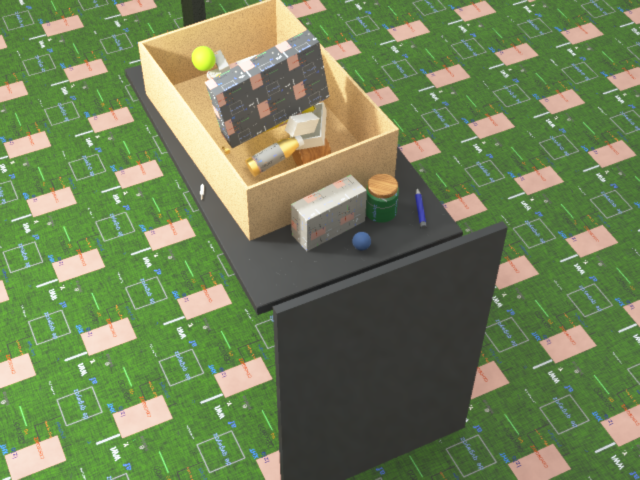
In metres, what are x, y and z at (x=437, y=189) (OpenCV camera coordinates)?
(0.396, -0.170, 3.453)

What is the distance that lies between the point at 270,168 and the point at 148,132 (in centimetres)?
121.0

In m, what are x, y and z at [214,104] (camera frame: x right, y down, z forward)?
(-0.242, -0.310, 2.345)

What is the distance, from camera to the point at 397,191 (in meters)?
2.383

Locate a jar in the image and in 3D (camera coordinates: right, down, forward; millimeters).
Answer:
(382, 198), at (144, -96, 2362)

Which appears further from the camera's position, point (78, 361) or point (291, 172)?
point (78, 361)

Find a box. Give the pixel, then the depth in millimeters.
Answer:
(269, 88), 2355 millimeters

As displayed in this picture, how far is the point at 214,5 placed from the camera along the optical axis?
413.0 centimetres

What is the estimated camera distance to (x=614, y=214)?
11.098 ft

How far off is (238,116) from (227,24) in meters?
0.445

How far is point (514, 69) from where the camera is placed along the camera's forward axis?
152.58 inches

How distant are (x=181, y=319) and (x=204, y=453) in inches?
18.34

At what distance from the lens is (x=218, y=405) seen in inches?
113.59

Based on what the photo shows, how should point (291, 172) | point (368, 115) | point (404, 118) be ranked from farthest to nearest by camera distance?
point (404, 118) → point (368, 115) → point (291, 172)

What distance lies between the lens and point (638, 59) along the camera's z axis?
12.862 feet

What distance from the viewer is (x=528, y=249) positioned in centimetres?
327.9

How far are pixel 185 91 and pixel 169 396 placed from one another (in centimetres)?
86.0

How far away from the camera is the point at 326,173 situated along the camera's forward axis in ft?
7.758

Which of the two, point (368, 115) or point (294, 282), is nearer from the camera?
point (294, 282)
